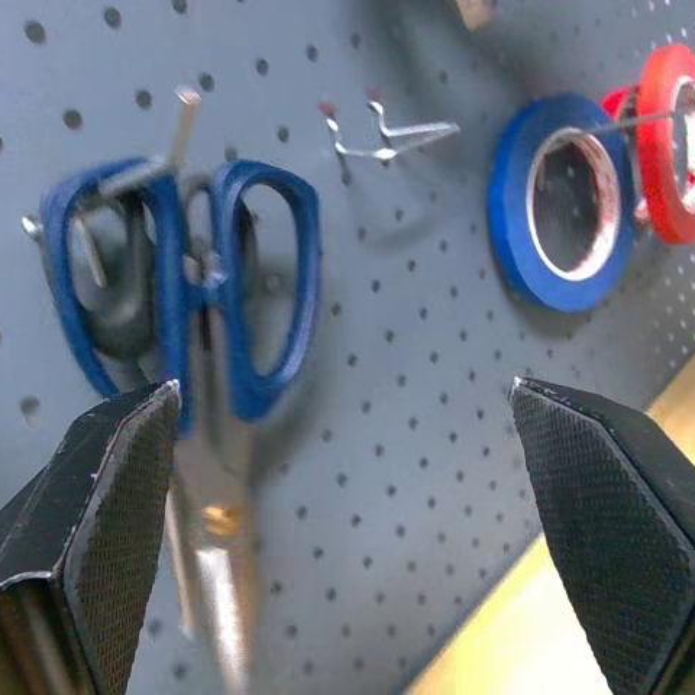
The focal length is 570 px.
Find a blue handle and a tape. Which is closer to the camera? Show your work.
Blue handle: pixel (254, 391), depth ≈ 18.1 cm
Tape: pixel (552, 119), depth ≈ 29.6 cm
Comparison: 18.1 < 29.6
Closer: blue handle
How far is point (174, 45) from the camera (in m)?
0.194
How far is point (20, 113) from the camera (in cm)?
17.0
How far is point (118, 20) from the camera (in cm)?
18.3
